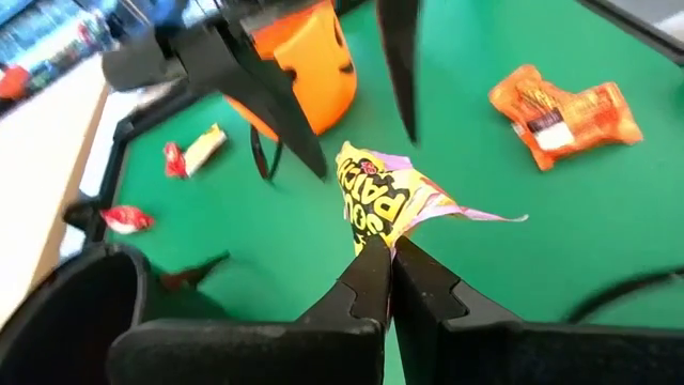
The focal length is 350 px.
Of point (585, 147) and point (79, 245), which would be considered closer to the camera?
point (585, 147)

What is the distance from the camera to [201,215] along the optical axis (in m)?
0.468

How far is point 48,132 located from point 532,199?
1059mm

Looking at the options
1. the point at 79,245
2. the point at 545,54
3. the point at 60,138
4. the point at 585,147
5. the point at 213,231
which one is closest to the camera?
the point at 585,147

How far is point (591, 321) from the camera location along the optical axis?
0.768ft

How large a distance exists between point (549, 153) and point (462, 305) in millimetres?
282

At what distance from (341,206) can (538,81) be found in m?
0.229

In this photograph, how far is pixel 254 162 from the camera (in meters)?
0.479

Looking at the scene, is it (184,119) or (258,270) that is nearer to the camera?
(258,270)

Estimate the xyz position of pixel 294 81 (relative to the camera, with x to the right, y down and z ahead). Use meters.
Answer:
(-0.053, -0.119, 0.360)

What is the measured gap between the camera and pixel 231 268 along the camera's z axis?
0.395m

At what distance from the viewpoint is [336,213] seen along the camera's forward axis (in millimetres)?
375

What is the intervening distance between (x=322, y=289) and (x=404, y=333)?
25.8cm

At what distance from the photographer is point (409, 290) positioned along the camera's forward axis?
3.01 inches

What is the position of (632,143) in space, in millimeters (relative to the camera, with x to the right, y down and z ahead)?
(238, -43, 284)

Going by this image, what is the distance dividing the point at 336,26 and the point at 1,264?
26.63 inches

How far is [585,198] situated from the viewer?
0.909 feet

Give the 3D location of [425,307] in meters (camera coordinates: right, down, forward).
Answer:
(0.015, 0.021, 0.065)

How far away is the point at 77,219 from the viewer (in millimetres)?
578

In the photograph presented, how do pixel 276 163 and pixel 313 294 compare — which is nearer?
pixel 313 294

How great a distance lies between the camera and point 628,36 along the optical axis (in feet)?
1.110

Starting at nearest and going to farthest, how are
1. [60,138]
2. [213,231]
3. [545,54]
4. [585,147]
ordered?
[585,147] → [545,54] → [213,231] → [60,138]

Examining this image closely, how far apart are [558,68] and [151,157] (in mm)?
622
